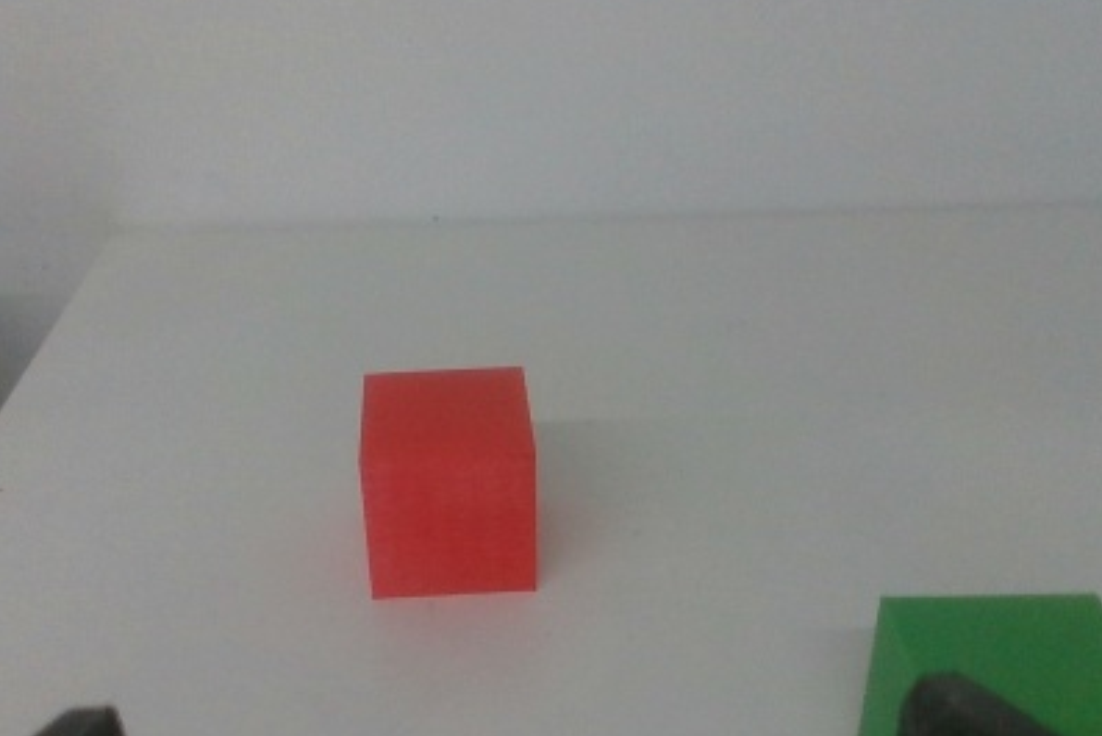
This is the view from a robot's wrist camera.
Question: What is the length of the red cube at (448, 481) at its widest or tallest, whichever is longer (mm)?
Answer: 71 mm

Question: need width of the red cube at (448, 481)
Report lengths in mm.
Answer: 50 mm

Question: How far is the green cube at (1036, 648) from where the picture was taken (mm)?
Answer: 290 mm

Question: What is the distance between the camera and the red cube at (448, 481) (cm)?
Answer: 35.7 cm

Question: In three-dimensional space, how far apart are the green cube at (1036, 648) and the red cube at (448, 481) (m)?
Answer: 0.157 m

